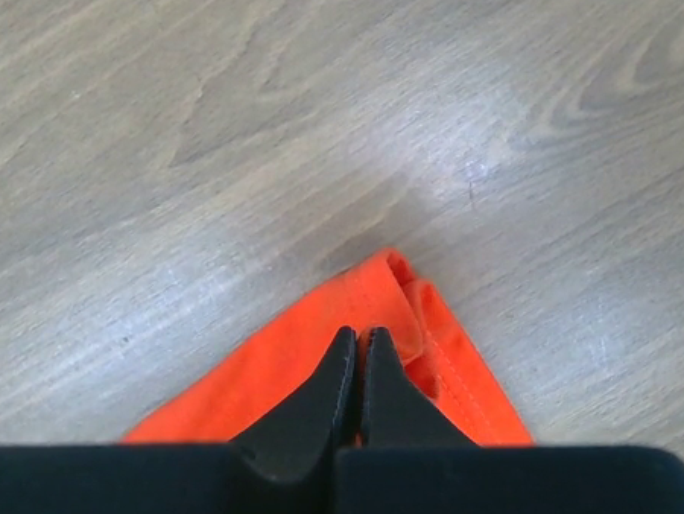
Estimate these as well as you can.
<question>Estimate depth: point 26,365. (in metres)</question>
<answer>0.225 m.</answer>
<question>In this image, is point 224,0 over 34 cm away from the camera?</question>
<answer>Nope.</answer>
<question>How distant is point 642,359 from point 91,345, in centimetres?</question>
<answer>20.2 cm.</answer>
